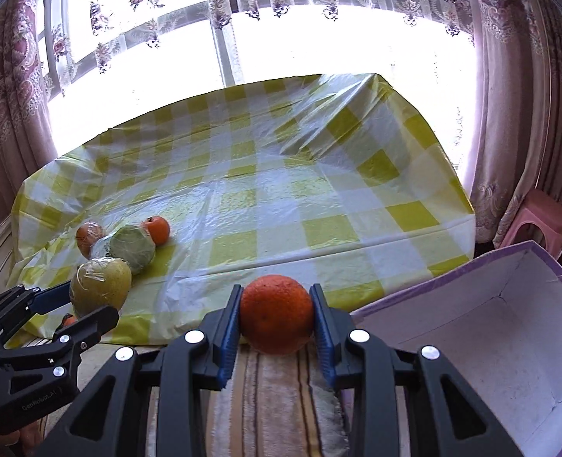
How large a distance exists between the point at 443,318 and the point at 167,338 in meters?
0.320

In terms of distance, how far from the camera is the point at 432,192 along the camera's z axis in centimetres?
28.7

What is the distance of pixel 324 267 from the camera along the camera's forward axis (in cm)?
23.3

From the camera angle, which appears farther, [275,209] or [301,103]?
[301,103]

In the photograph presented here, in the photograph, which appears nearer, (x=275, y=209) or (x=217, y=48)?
(x=275, y=209)

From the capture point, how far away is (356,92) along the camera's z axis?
0.373 meters

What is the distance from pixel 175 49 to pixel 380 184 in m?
0.721

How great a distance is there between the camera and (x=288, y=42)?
0.564 meters

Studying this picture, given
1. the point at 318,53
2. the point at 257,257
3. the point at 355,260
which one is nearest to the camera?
the point at 355,260

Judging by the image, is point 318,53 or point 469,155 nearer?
point 318,53

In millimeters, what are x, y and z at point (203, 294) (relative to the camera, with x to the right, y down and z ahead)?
(-79, 67, 227)

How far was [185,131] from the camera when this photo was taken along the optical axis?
604 mm

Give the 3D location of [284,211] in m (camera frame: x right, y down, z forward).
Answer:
(0.005, -0.023, 0.322)

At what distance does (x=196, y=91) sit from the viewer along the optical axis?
66.4cm

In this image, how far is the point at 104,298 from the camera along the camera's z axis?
0.128 meters

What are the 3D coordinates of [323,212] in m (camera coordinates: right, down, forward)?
(0.055, -0.020, 0.306)

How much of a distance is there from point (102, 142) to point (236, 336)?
82.2 cm

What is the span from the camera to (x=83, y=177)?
20.40 inches

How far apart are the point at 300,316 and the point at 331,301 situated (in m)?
0.114

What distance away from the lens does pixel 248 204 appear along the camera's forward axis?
0.351 metres

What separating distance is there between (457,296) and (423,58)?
846mm

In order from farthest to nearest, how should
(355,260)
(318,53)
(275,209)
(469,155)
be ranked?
1. (469,155)
2. (318,53)
3. (275,209)
4. (355,260)

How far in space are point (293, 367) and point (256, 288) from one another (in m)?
0.123
